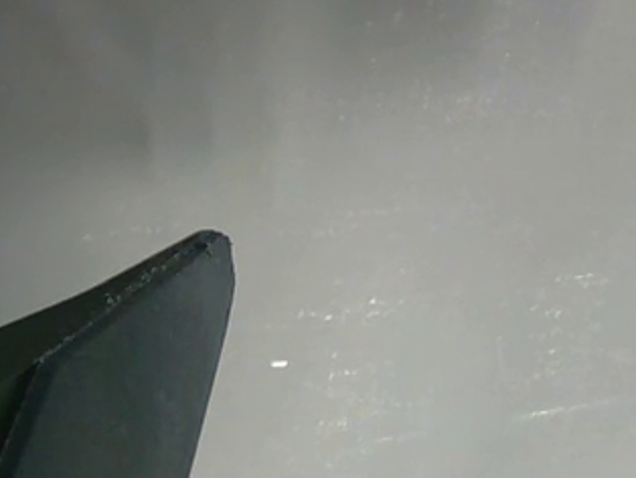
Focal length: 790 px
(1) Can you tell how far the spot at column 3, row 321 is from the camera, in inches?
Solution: Approximately 7.4 inches.
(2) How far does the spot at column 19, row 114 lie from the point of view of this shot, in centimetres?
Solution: 15.7 centimetres, roughly.
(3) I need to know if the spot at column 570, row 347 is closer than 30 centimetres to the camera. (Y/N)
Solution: Y
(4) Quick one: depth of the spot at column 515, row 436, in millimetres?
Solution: Roughly 275 millimetres from the viewpoint.
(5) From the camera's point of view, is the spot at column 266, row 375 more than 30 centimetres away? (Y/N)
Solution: N
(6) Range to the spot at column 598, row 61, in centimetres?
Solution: 18.0 centimetres, roughly.
